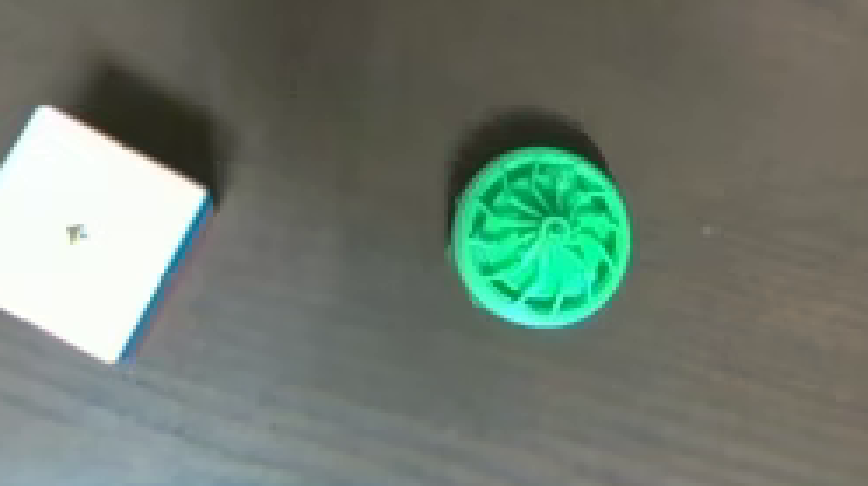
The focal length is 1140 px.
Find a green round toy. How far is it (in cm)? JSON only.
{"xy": [540, 222], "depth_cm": 32.7}
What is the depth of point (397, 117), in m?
0.355
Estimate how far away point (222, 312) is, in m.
0.339
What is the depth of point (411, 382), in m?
0.342
